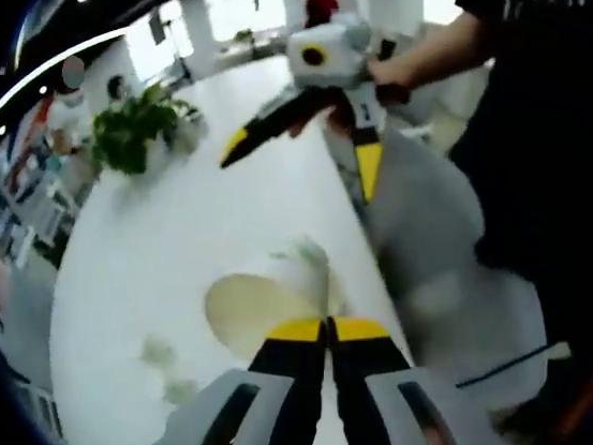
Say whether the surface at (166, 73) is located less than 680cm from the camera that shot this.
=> Yep.
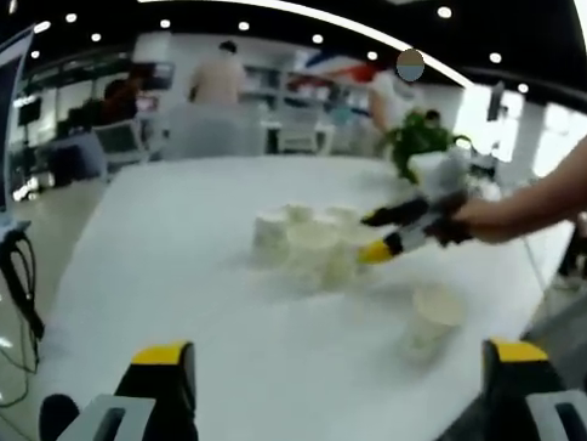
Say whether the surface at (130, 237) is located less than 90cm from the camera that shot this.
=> Yep.
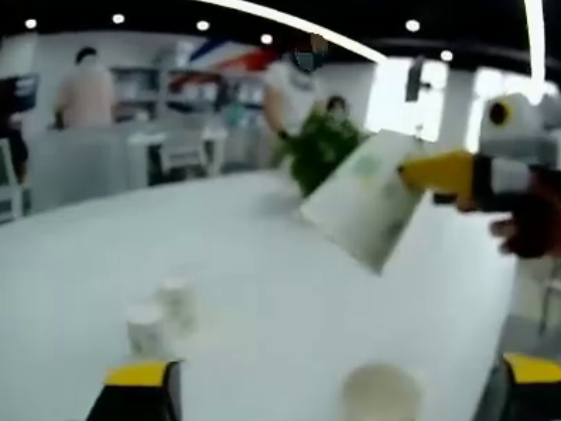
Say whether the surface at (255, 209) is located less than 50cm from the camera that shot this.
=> Nope.
